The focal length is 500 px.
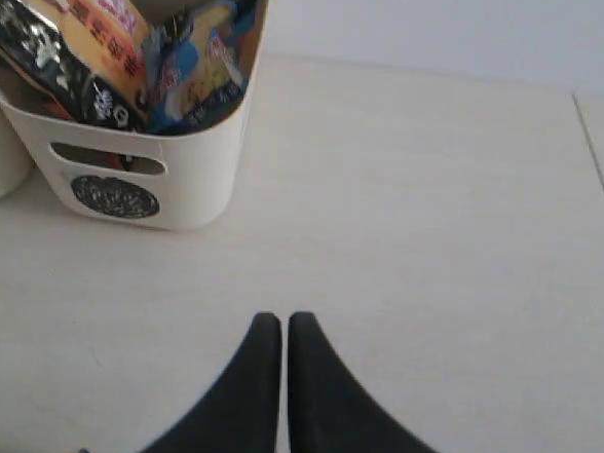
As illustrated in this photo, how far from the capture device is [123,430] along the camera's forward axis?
0.367 m

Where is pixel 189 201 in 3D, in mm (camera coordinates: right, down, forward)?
(-89, -19, 397)

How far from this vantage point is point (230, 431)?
70 mm

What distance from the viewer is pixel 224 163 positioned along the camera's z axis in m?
0.383

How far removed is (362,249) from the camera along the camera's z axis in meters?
0.465

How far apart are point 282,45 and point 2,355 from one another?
1.312 feet

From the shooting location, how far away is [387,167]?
0.514 m

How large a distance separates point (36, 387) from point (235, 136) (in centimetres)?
23.4

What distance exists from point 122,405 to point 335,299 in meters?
0.185

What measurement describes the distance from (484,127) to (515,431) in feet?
1.016

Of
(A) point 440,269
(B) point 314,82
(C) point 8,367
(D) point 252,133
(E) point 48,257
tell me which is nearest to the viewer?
(C) point 8,367

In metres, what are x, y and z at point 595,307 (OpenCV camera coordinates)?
(0.263, 0.073, 0.466)

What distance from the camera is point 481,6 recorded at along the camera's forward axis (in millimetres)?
497

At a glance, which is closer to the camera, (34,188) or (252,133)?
(34,188)

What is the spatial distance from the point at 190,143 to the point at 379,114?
28.0cm

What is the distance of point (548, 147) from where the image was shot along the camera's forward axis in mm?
555

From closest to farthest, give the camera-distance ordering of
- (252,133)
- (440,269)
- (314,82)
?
(440,269), (252,133), (314,82)

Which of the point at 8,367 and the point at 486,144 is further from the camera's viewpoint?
the point at 486,144

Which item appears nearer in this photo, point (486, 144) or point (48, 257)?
point (48, 257)

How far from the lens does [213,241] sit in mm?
448

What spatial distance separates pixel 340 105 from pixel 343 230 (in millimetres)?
154

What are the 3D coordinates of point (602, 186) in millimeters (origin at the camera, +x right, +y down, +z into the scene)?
(313, -42, 539)

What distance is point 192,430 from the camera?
0.231 feet
